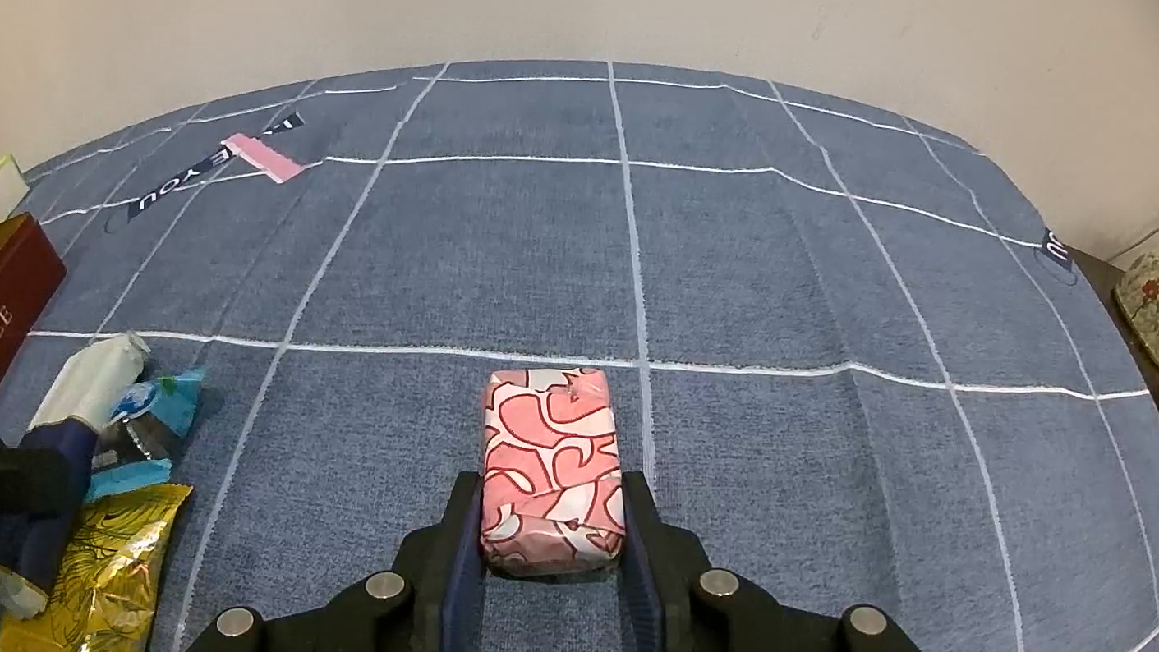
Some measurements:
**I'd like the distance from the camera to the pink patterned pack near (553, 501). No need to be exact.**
~4 in

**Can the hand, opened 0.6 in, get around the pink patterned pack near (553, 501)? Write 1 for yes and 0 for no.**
0

